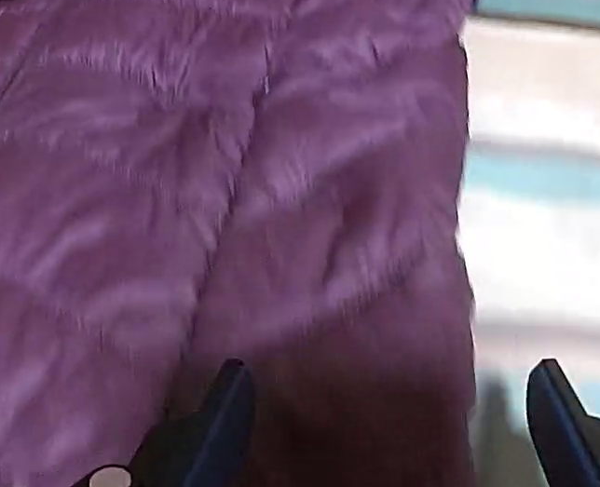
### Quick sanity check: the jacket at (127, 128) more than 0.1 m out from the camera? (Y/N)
Y

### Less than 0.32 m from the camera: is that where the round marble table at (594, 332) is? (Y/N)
No round marble table visible

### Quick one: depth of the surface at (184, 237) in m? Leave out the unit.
0.18

